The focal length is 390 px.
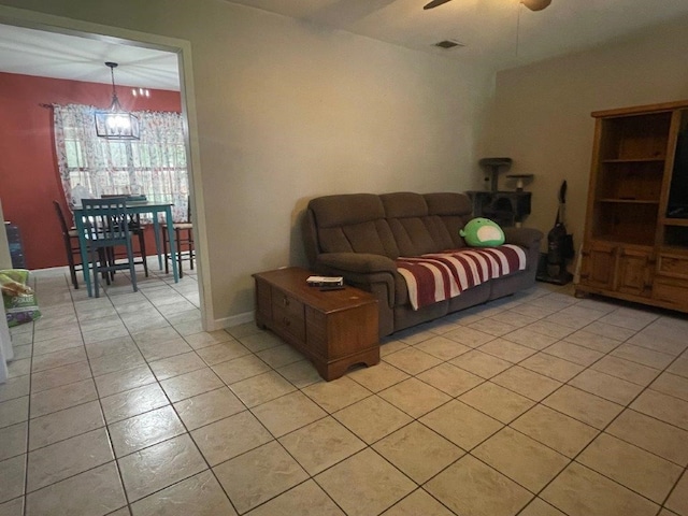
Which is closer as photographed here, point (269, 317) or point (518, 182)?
point (269, 317)

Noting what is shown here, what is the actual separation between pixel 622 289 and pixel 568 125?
1.83 meters

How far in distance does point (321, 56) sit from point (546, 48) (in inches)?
90.8

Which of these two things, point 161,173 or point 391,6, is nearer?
point 391,6

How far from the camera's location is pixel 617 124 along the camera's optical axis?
3525 millimetres

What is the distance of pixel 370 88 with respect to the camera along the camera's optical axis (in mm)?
3602

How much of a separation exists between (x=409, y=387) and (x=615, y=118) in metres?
3.12

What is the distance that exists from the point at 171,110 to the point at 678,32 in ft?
19.2

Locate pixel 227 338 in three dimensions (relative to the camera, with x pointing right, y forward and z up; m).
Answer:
(-0.87, 2.88, -0.60)

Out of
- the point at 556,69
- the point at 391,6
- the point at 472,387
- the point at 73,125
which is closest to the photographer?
the point at 472,387

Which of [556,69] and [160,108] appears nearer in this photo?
[556,69]

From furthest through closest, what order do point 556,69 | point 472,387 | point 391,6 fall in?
1. point 556,69
2. point 391,6
3. point 472,387

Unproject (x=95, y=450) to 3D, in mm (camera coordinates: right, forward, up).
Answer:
(-1088, 1690, -844)

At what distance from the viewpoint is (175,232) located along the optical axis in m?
5.25

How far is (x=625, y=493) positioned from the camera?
1.43m

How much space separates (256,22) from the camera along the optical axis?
287cm

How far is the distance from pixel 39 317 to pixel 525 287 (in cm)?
440

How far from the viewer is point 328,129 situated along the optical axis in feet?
11.1

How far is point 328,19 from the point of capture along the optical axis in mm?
3078

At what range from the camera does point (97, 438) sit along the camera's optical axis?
178 cm

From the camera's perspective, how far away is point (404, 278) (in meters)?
2.71

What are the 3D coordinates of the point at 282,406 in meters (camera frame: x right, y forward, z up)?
(-0.32, 1.99, -0.77)

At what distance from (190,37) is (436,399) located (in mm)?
2770
